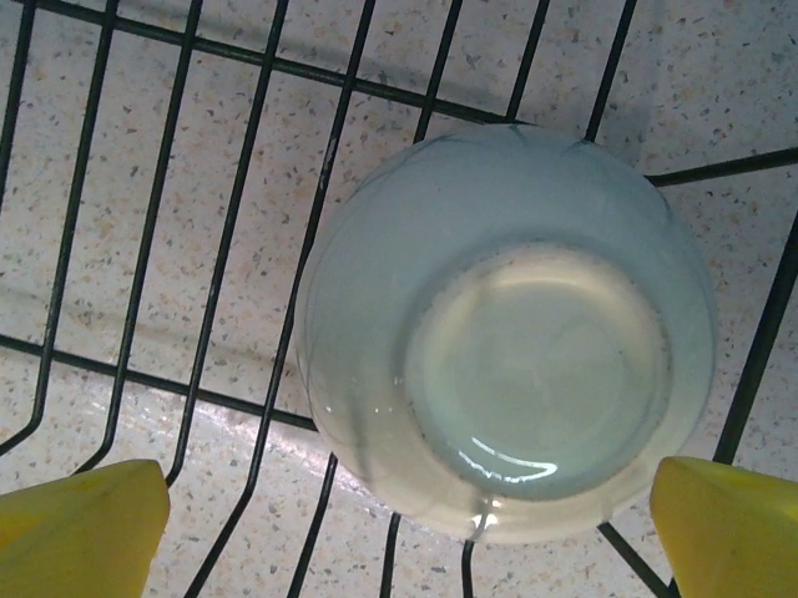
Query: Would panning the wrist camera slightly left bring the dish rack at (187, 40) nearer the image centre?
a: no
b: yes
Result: b: yes
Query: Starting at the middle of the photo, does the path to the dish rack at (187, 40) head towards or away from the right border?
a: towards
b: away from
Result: b: away from
